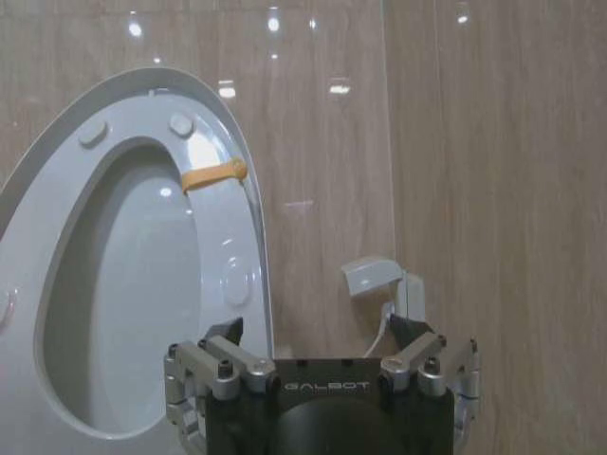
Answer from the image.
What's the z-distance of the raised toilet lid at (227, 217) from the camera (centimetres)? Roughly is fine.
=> 42 centimetres
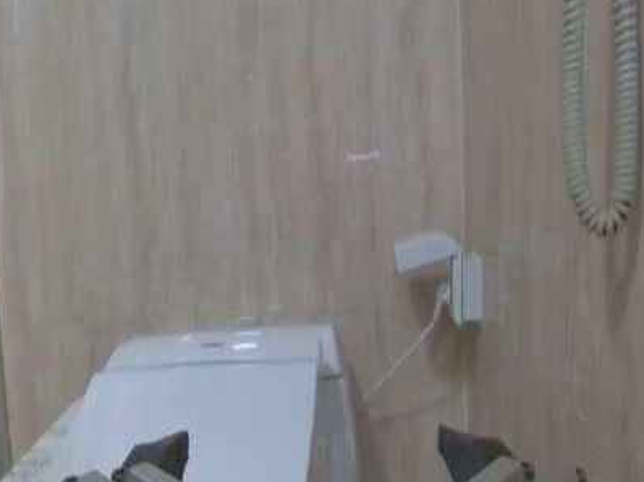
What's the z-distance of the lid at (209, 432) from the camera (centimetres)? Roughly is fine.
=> 74 centimetres
